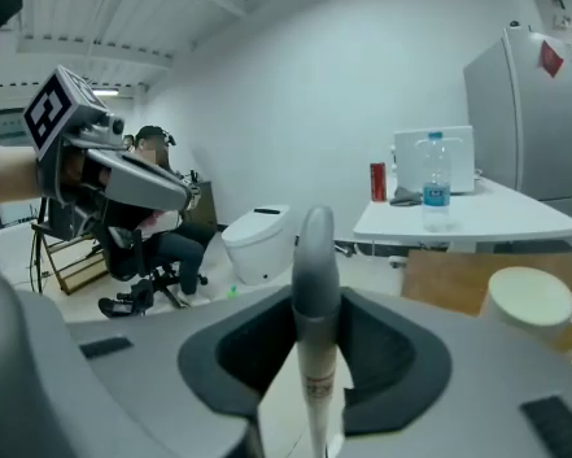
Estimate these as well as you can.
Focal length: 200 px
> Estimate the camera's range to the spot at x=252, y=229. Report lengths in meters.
1.51 m
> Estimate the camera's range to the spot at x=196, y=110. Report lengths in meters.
2.40 m
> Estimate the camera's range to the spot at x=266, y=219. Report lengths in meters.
1.60 m
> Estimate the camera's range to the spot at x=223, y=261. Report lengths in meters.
2.06 m
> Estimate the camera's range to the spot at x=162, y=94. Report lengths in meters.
2.82 m
